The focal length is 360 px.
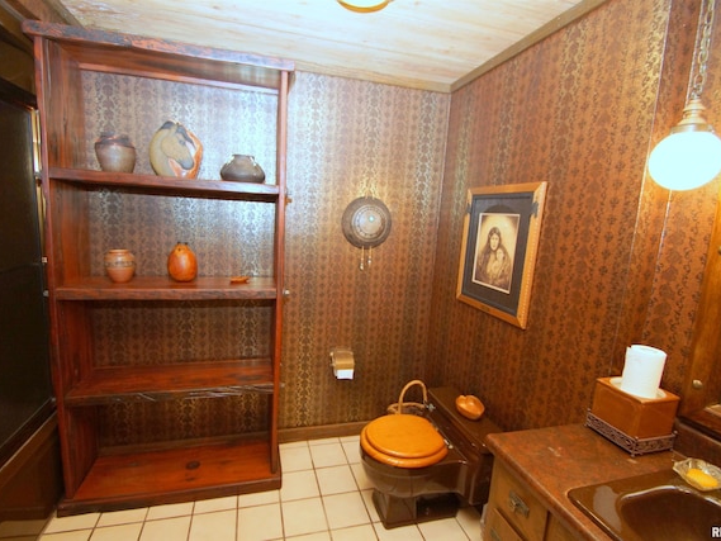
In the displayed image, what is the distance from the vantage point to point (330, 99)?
214 centimetres

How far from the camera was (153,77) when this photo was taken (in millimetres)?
1856

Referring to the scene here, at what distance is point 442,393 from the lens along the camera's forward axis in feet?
7.00

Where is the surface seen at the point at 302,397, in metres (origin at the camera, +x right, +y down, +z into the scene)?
(-0.40, 0.86, 2.39)

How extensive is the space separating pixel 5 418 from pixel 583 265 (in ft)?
7.89

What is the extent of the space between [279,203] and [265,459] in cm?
151

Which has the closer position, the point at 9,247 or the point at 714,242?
the point at 714,242

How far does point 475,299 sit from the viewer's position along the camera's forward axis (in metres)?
2.02

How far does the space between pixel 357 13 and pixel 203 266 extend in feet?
4.96

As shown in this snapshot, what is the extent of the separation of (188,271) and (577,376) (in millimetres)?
1856

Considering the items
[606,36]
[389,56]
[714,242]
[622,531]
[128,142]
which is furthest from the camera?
[389,56]

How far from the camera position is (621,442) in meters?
1.16

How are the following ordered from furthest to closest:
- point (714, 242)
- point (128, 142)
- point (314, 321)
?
point (314, 321) → point (128, 142) → point (714, 242)

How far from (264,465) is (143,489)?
2.02ft

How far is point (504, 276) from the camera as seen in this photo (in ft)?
5.91

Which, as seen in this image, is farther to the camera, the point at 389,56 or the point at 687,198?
the point at 389,56

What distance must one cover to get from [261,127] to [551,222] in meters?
1.60

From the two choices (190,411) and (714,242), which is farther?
(190,411)

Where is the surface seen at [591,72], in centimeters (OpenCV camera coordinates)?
(88, -76, 140)

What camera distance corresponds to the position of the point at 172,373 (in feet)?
6.46

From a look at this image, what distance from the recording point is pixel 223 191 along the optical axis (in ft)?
5.85

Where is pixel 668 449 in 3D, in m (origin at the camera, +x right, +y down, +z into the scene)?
(0.98, 0.57, 1.18)

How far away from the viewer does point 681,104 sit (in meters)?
1.19
